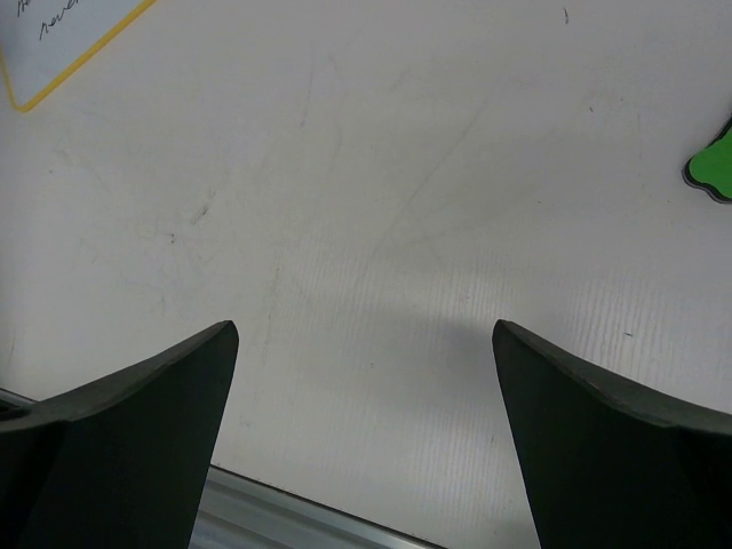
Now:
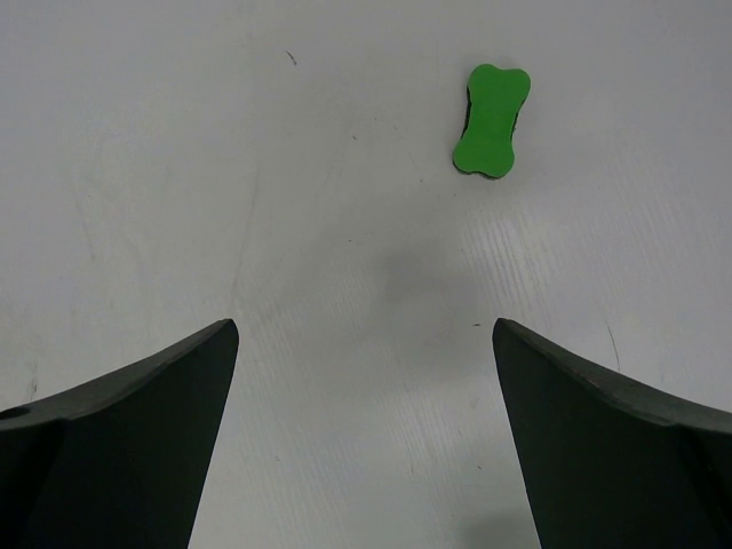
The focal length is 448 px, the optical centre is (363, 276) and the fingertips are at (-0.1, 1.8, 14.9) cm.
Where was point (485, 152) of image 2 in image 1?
[727, 168]
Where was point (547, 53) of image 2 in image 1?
out of view
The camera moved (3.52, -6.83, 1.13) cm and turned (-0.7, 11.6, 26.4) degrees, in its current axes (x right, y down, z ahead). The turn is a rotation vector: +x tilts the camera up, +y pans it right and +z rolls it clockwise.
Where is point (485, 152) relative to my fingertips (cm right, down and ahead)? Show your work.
In image 1: (727, 168)
Lens distortion: small
With the camera's turn undone = (727, 168) rotated by (0.7, -11.6, -26.4) degrees = (526, 60)
Disparity in y = 60 − 152 = -92 px
Pixels from centre = 60 − 276 = -216 px
Depth = (focal length × move down − pixels from centre × move ahead) / disparity = (448 × (-6.83) − (-216) × 1.13) / (-92) = (-3059.84 − (-244.08)) / (-92) = -2815.76 / (-92) = 30.6 cm
Right of the camera = (x − centre x) × depth / focal length = (485 − 363) × 30.6 / 448 = 8.3 cm
Down from the camera = (y − centre y) × depth / focal length = (152 − 276) × 30.6 / 448 = -8.5 cm
From the fingertips = (right, down, depth) − fingertips = (8.3, -8.5, 30.6) − (-0.1, 1.8, 14.9) = (8.4, -10.3, 15.7) cm
Would the fingertips close on that exact spot? no
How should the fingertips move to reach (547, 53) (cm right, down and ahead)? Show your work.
In image 1: out of view, so can't triangulate
Depth by eye ≈ 30.3 cm
Right of the camera ≈ 12.6 cm
Down from the camera ≈ -15.2 cm
From the fingertips = (right, down, depth) − fingertips = (12.6, -15.2, 30.3) − (-0.1, 1.8, 14.9) = (12.7, -17.0, 15.4) cm
Would the fingertips close on that exact spot? no
